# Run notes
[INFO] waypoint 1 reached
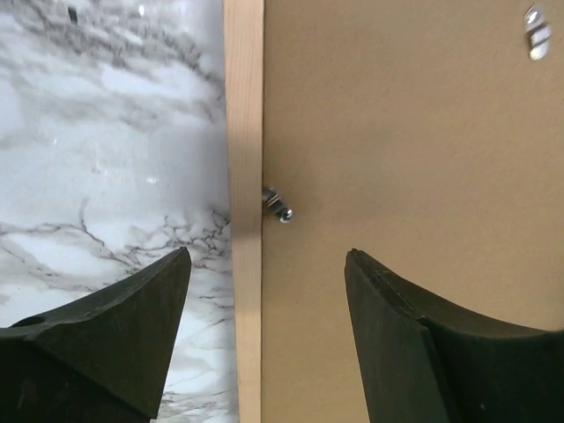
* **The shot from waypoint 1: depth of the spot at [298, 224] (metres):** 0.185
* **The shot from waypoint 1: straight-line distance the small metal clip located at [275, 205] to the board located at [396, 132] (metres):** 0.072
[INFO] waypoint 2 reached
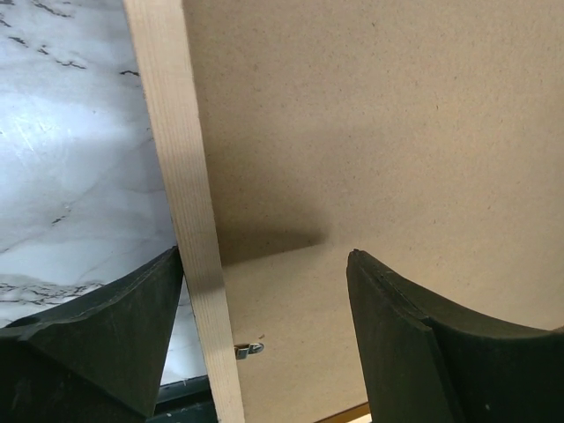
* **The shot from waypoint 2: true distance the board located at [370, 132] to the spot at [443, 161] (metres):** 0.049
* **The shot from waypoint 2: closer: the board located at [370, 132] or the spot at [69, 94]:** spot at [69, 94]
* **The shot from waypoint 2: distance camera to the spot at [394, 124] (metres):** 0.153
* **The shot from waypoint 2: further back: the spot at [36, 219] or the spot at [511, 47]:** spot at [511, 47]
